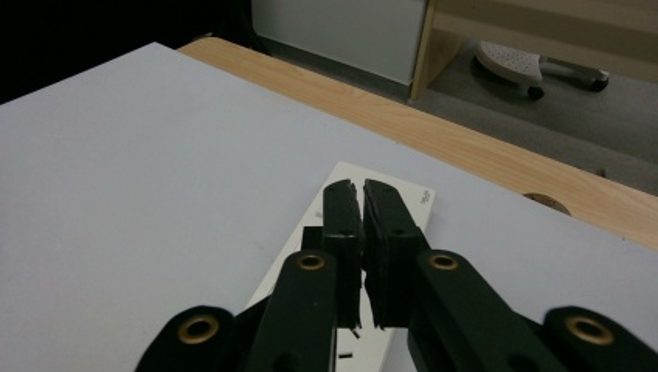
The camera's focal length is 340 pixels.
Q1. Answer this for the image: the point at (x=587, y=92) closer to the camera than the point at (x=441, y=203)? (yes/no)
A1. No.

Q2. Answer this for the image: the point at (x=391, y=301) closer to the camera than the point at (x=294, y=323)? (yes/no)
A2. No.

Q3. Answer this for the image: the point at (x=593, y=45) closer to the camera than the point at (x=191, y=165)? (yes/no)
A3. No.

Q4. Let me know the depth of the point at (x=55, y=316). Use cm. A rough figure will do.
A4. Around 22 cm.

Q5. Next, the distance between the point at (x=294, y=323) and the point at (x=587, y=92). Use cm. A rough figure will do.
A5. Around 202 cm.

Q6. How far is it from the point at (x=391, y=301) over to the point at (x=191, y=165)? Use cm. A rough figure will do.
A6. Around 29 cm.

